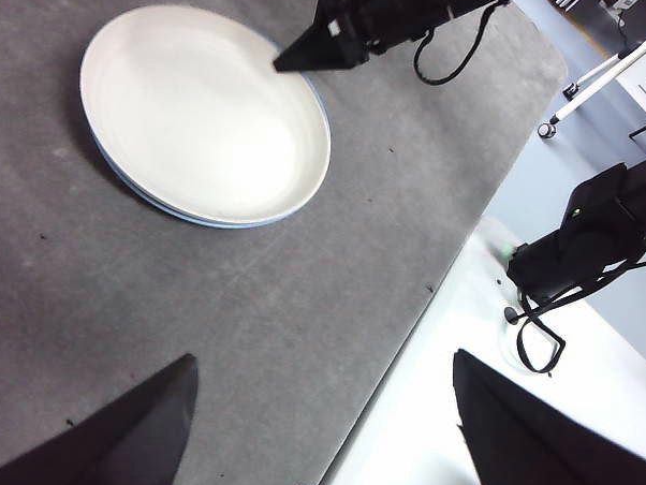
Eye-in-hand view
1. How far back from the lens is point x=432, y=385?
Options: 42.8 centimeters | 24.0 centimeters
42.8 centimeters
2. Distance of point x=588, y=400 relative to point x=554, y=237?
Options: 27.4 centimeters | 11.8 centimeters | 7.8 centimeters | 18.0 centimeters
18.0 centimeters
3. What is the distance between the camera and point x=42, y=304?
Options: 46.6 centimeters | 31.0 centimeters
31.0 centimeters
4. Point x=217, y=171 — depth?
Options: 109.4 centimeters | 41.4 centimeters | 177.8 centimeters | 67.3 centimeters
41.4 centimeters
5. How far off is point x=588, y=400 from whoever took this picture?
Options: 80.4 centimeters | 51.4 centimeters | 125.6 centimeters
51.4 centimeters
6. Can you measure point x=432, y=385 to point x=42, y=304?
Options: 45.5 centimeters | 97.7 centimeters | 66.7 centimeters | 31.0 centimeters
31.0 centimeters
